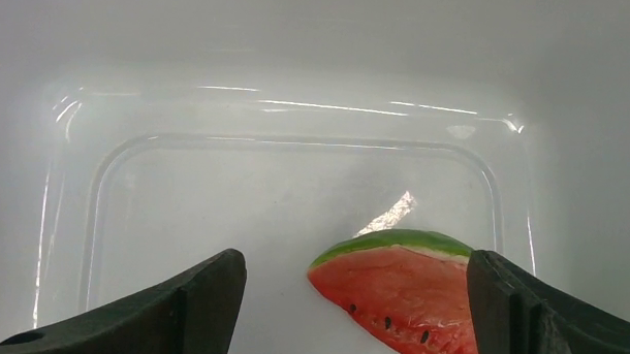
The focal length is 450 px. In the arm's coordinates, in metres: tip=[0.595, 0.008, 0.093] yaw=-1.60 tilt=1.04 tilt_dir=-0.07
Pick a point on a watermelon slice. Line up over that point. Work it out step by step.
Watermelon slice: pixel (389, 275)
Going straight down, the gripper lands at: (349, 264)
Offset right in the picture ≈ 0.017 m
Offset up in the picture ≈ -0.005 m
Picture right, in the arm's axes = (cos(yaw), sin(yaw)) = (cos(-1.60), sin(-1.60)) = (-0.029, -1.000)
Picture up, in the arm's axes = (-sin(yaw), cos(yaw)) = (1.000, -0.029)
Move = offset right × picture right + offset up × picture up = 0.017 × (-0.029, -1.000) + (-0.005) × (1.000, -0.029) = (-0.005, -0.017) m
Goal = tip + move = (0.595, 0.008) + (-0.005, -0.017) = (0.590, -0.009) m
Distance to move = √((-0.005)² + (-0.017)²) = 0.018 m
Lined up before moving (within 0.02 m)? 0.018 < 0.02, so yes
